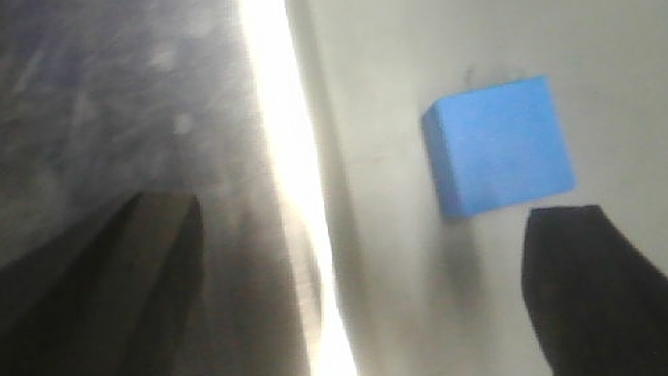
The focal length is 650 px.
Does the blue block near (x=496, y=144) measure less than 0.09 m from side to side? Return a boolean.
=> true
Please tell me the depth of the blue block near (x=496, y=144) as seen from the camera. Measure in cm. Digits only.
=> 18.9
